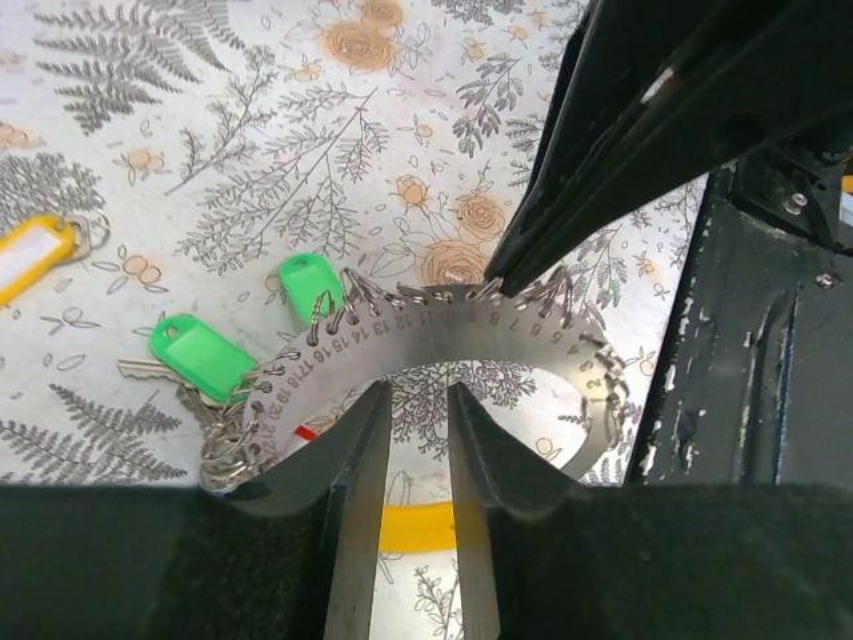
If the gripper moved sideways into the green tag at (181, 340), which side of the gripper, right or left, would trail behind the contact, as the camera sees it? Return JSON. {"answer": "right"}
If I exchange the positions of the yellow tag at (40, 243) and the green tag at (181, 340), which way does the green tag at (181, 340) travel in this photo, right or left? Return JSON. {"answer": "left"}
When the yellow tag at (40, 243) is dragged toward the photo's centre, which side of it trails, left or right? Return JSON. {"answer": "left"}
